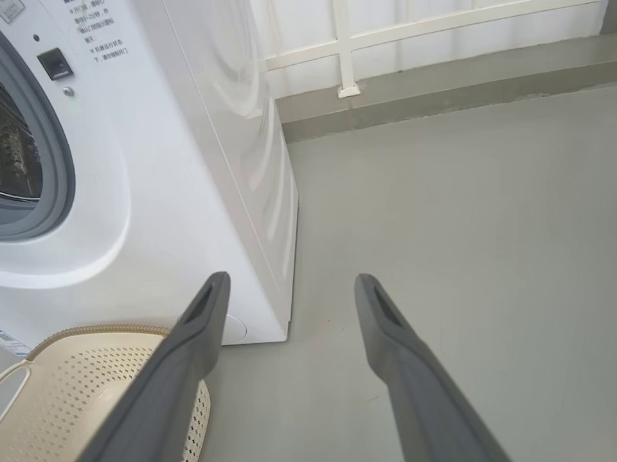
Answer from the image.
Work out how far point column 496, row 273 is from the camera's viewpoint.
a. 16.5 centimetres b. 55.0 centimetres c. 30.1 centimetres d. 100.4 centimetres
Answer:
b
how far between point column 496, row 273 and point column 289, row 176
a. 21.7 centimetres b. 43.8 centimetres c. 10.7 centimetres d. 5.3 centimetres
Answer:
b
Tell me if point column 324, row 52 is farther away than point column 510, row 336.
a. Yes b. No
Answer:
a
Is point column 289, row 176 more distant from the camera than 47 centimetres?
a. No b. Yes
Answer:
b
How far away does point column 20, row 184 sit from the point where this was shot?
a. 15.4 centimetres b. 9.1 centimetres c. 26.2 centimetres d. 44.4 centimetres
Answer:
d
Compute the depth of point column 38, row 98 in camera coordinates.
a. 51.5 centimetres b. 13.7 centimetres c. 26.6 centimetres d. 100.0 centimetres
Answer:
c
